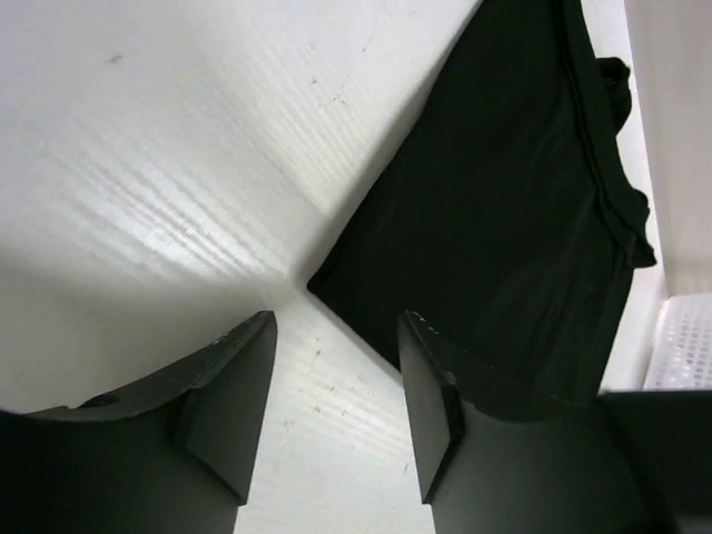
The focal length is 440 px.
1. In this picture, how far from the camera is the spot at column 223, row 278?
That's 14.0 centimeters.
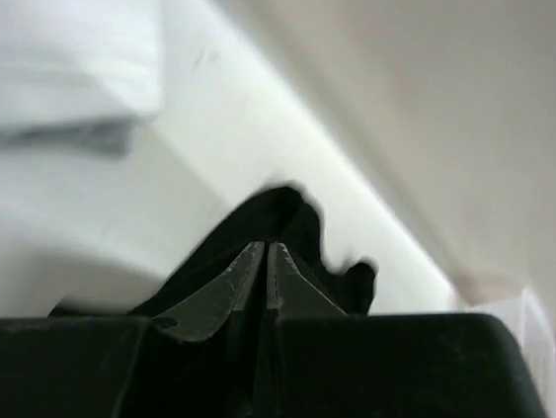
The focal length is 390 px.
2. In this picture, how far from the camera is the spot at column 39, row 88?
That's 21.6 centimeters.
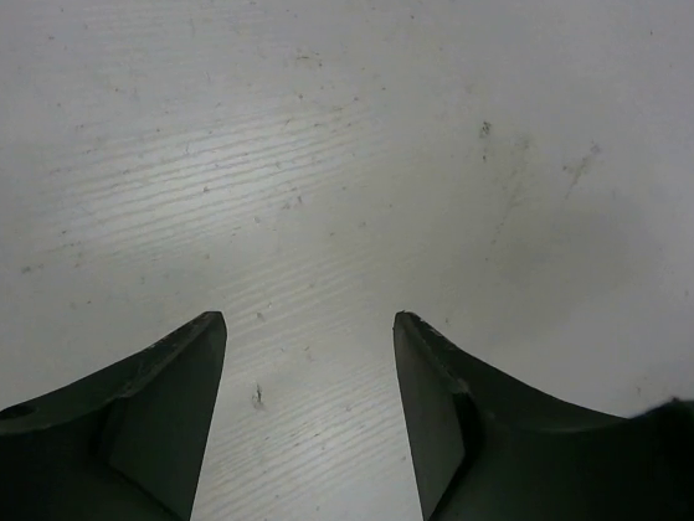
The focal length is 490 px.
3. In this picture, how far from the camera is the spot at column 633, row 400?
That's 33.1 centimeters.
